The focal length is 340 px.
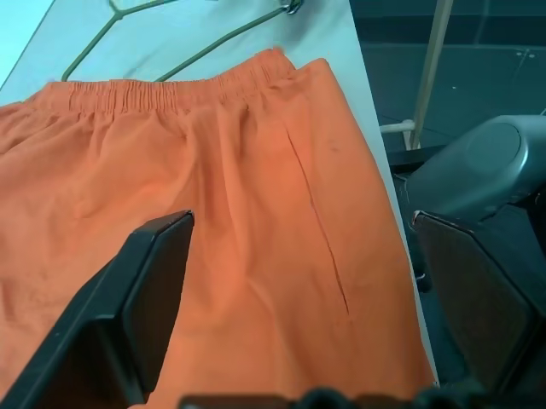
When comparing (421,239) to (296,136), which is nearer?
(421,239)

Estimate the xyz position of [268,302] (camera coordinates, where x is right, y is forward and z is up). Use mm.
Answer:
(-3, 172, -50)

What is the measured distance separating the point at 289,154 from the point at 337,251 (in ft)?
0.239

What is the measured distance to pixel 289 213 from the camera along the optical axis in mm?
199

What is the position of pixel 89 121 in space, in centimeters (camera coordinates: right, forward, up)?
(-15.1, 27.4, 6.9)

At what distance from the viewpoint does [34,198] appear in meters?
0.245

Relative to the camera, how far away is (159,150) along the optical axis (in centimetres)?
24.1

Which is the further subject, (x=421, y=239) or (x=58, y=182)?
(x=58, y=182)

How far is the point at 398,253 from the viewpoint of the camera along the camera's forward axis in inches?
6.74

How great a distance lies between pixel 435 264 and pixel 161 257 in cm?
7.3

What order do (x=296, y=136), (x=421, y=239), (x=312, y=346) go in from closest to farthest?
(x=421, y=239) → (x=312, y=346) → (x=296, y=136)

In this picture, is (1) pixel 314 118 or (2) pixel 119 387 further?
(1) pixel 314 118

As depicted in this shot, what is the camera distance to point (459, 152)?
1.191ft

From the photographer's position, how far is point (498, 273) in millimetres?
68

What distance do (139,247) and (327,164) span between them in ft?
0.474

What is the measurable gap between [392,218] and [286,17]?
0.243 metres

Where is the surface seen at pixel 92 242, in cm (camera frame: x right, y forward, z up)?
(-12.0, 22.2, -2.5)

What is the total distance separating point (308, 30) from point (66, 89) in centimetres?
21.7

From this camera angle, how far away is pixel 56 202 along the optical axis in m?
0.243

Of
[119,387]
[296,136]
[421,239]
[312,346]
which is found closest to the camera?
[119,387]

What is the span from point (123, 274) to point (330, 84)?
0.199m

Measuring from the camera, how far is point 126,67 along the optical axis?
33.2 centimetres

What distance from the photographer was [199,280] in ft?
0.628
